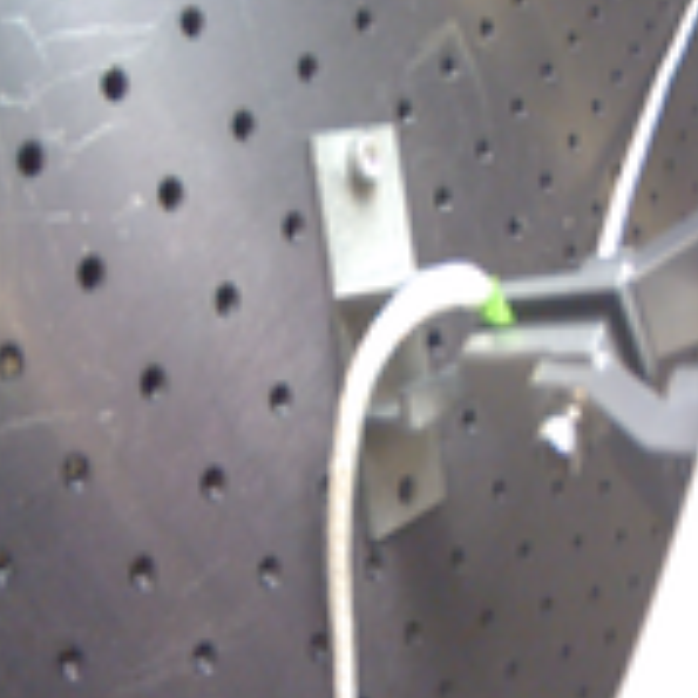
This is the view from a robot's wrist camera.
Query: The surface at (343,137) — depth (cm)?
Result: ~17.0 cm
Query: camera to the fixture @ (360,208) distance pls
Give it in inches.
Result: ~6.8 in
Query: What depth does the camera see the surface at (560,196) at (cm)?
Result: ~22.8 cm
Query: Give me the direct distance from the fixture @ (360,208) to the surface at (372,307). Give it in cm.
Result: ~2.4 cm
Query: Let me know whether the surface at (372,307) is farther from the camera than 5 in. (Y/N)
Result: Y
